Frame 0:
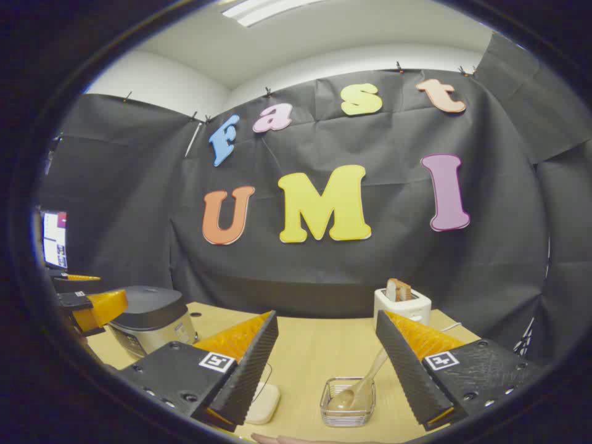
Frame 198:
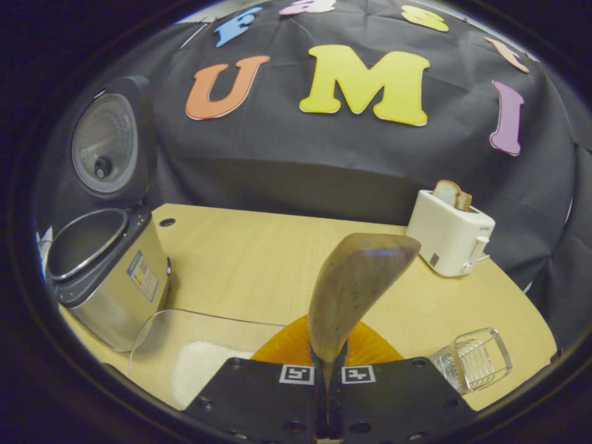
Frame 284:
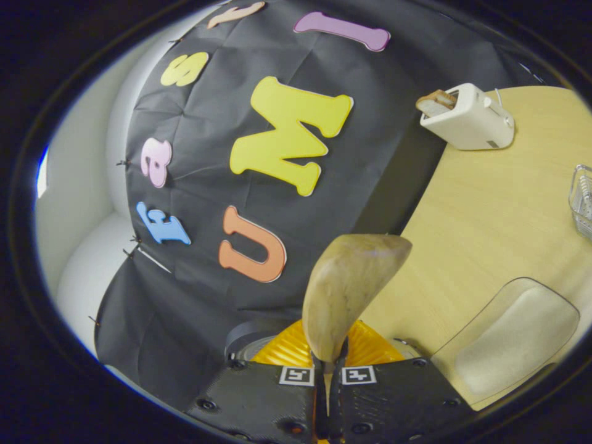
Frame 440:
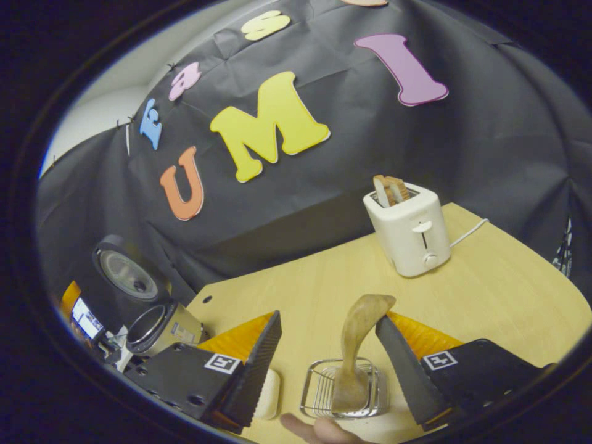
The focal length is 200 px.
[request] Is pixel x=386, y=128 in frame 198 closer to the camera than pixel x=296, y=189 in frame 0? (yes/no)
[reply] Yes
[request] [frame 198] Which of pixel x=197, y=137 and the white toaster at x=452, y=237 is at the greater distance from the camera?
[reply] pixel x=197, y=137
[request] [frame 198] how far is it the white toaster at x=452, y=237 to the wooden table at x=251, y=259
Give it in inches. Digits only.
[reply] 15.8
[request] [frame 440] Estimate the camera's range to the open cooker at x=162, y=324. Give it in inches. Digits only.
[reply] 11.6
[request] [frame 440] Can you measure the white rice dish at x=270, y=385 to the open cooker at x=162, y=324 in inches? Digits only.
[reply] 10.1
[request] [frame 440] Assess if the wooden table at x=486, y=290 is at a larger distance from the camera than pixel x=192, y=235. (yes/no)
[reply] No
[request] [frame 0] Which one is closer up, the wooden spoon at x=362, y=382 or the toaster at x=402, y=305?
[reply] wooden spoon
